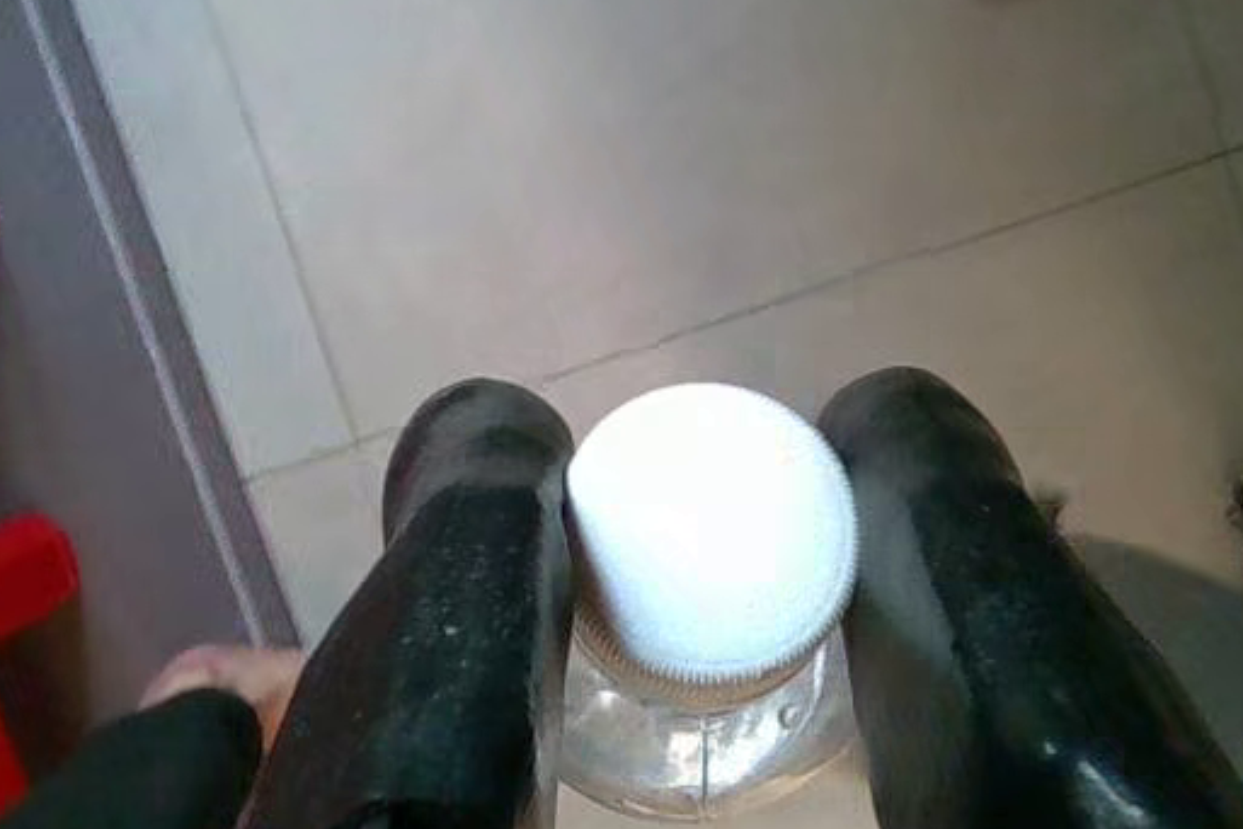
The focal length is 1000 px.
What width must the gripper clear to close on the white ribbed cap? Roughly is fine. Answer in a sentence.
The true width of the white ribbed cap is 22mm.
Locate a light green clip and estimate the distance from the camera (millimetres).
No light green clip in view, so I can't say.
